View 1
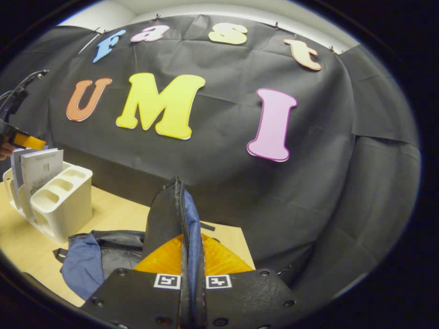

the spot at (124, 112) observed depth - 55.5 centimetres
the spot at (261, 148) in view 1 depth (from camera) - 53.4 centimetres
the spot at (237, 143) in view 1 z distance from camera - 54.6 centimetres
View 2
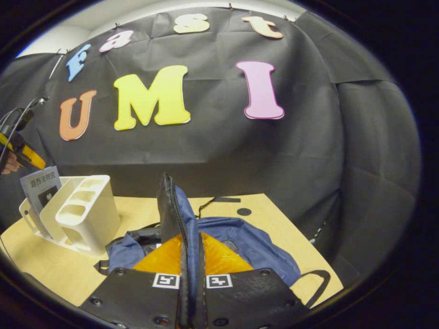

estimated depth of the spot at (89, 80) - 50.6 centimetres
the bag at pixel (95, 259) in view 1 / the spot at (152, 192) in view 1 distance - 39.6 centimetres
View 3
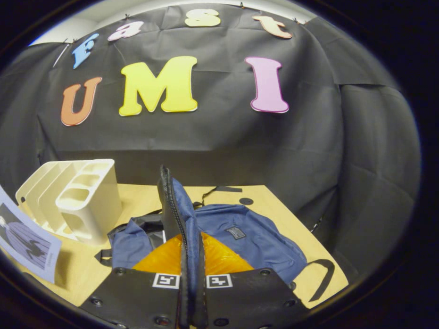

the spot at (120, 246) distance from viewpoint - 23.9 centimetres
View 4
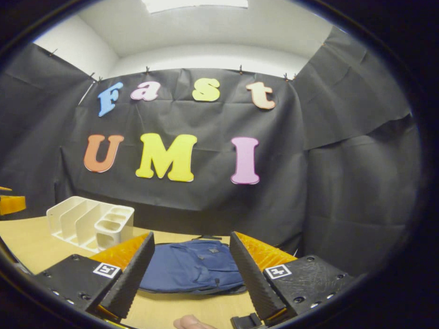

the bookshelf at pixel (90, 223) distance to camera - 41.7 centimetres
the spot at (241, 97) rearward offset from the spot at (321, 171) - 33.6 centimetres
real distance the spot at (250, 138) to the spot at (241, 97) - 38.7 centimetres
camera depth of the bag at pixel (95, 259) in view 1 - 21.1 centimetres
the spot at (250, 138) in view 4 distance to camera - 89.3 centimetres
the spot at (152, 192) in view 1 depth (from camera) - 58.3 centimetres
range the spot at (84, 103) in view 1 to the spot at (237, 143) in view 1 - 83.6 centimetres
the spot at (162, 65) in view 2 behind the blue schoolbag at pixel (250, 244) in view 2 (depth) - 22.4 centimetres
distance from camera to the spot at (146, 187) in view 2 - 62.7 centimetres
